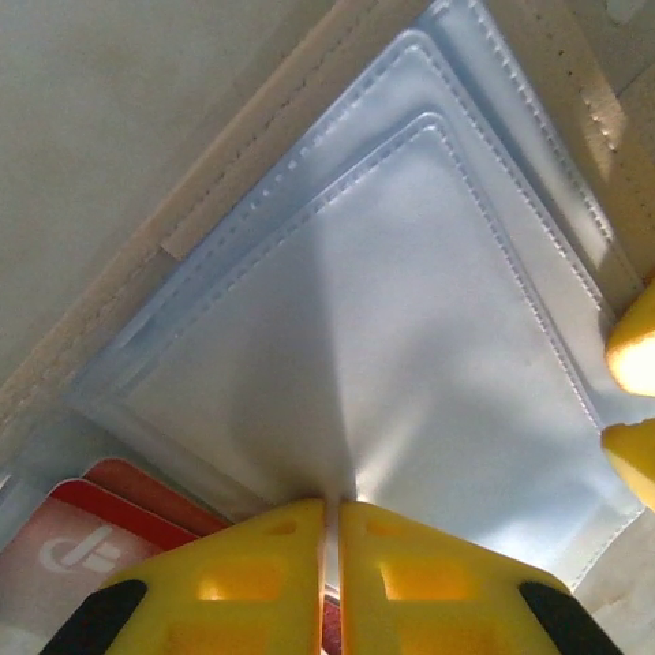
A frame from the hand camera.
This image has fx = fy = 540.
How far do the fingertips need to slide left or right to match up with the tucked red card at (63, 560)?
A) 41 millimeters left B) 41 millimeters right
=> A
